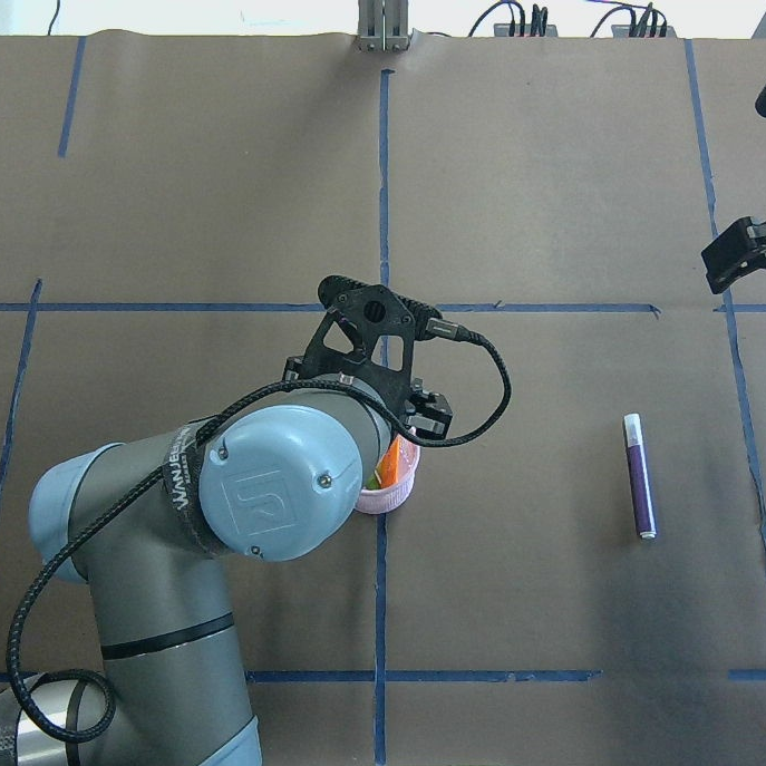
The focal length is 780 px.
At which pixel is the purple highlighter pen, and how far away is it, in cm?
(634, 434), 83.7 cm
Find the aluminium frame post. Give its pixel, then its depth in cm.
(383, 25), 99.2 cm
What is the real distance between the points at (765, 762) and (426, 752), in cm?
31.8
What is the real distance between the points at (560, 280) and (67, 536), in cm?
64.1
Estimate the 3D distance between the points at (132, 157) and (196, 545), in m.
0.693
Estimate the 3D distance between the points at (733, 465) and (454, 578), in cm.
32.2
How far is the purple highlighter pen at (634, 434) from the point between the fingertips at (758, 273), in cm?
21.3
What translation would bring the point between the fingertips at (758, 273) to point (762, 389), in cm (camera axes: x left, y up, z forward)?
-7.5, -10.3, 15.6
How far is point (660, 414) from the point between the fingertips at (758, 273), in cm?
20.2
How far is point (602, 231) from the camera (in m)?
0.941
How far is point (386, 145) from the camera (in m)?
0.977
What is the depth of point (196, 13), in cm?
119.4
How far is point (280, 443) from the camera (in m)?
0.384
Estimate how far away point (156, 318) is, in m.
0.891
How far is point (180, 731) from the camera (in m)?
0.415
